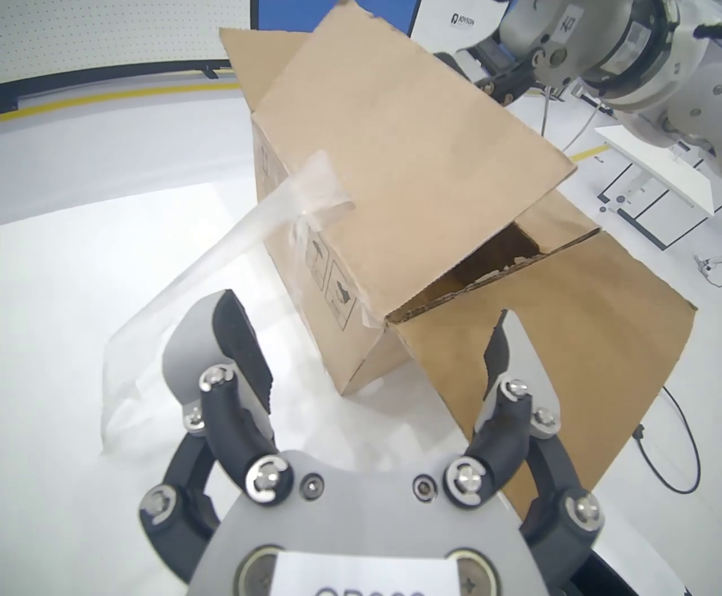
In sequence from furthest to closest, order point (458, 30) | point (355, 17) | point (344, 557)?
point (458, 30)
point (355, 17)
point (344, 557)

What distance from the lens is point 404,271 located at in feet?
0.501

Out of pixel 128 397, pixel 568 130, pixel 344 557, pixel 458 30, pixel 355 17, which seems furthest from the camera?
pixel 568 130

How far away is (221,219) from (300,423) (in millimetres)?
292

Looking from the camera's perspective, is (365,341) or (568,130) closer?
(365,341)

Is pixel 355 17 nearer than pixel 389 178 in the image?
No

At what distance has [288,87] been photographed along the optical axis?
21.6 cm

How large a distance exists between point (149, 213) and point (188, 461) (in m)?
0.393

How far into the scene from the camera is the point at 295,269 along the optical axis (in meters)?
0.262

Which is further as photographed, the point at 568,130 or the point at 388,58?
the point at 568,130

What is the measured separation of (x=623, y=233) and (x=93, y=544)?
319.0cm

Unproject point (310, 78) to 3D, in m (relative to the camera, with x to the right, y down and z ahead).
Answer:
(-0.046, -0.172, 0.204)

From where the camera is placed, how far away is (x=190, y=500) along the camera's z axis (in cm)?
6.8

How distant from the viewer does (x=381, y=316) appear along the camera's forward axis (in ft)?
0.507

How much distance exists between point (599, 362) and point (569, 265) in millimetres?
90

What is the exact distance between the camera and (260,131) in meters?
0.227

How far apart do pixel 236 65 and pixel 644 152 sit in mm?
1783

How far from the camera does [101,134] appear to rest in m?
1.244

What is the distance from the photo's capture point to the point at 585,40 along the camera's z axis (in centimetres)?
13.9

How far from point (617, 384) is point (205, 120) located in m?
2.049

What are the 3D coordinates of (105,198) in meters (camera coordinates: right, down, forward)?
(-1.095, -0.415, 1.054)

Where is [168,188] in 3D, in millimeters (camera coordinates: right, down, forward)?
(-898, -491, 1165)

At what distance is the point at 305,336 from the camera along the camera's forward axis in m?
0.308
